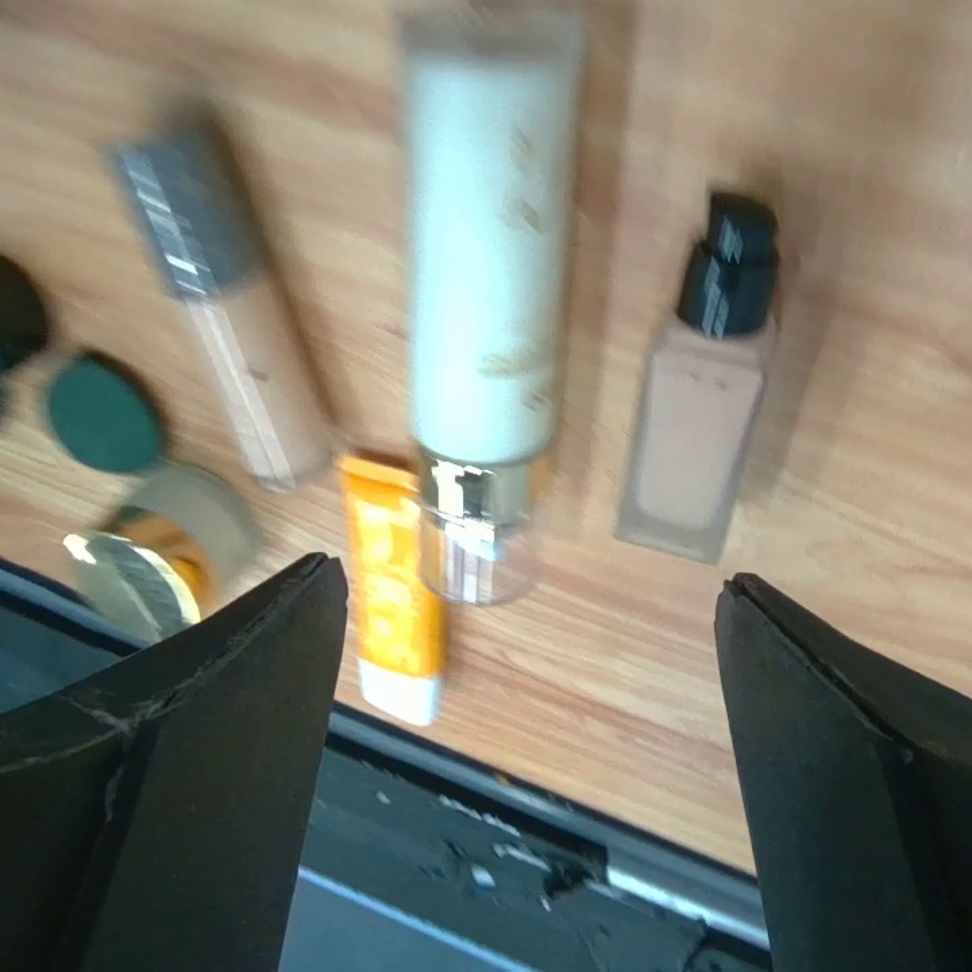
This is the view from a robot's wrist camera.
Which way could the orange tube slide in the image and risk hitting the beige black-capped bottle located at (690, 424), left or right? right
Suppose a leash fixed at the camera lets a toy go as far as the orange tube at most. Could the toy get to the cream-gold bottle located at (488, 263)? yes
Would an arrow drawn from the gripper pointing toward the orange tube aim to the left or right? left
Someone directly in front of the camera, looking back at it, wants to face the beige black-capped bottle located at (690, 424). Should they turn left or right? left
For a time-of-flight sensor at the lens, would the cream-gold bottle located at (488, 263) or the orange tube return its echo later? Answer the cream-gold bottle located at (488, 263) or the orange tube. the orange tube
